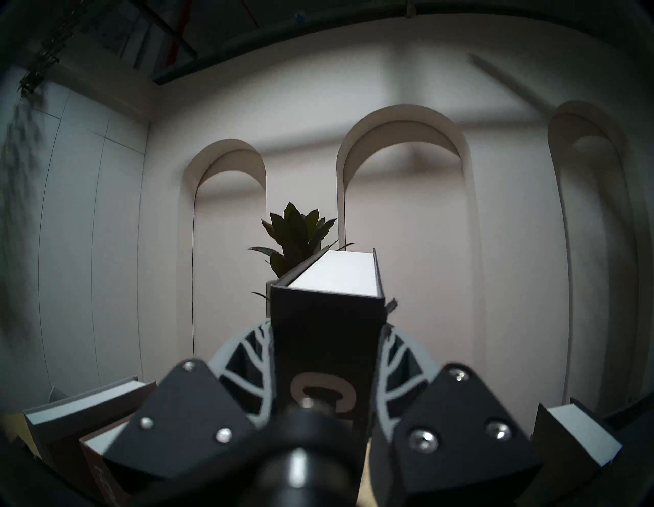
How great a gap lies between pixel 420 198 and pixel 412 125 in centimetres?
52.4

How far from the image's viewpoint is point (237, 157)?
1.971m

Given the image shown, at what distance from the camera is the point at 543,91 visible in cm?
121.6

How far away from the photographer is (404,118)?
1606mm

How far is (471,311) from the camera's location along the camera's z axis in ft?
4.702

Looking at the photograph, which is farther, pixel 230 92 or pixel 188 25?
pixel 188 25

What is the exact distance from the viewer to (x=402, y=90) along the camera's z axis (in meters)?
1.469

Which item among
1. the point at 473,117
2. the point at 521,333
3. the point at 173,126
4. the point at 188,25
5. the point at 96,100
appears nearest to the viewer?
the point at 521,333

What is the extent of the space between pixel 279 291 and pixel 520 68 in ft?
7.009

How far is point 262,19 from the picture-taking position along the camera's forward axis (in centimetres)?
297.5

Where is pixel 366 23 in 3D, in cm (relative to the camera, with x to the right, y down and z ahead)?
(31.8, -171.0, 156.7)

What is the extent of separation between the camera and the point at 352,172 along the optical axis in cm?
171.6

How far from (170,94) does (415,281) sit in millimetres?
2615

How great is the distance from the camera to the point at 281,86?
1.706 m

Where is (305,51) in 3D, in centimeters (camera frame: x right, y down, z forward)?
(-13.9, -152.6, 168.1)

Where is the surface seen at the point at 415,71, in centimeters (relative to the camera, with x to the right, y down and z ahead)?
(59.4, -118.9, 145.3)

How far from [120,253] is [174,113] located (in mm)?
1273

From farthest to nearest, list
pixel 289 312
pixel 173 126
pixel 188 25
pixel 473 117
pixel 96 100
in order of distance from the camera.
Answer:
pixel 188 25 → pixel 173 126 → pixel 96 100 → pixel 473 117 → pixel 289 312

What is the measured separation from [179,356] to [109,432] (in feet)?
6.297

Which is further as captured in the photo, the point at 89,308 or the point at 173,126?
the point at 173,126

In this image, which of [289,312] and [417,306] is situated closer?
[289,312]

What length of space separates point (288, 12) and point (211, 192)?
299.6cm

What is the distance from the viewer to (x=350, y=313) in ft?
0.314
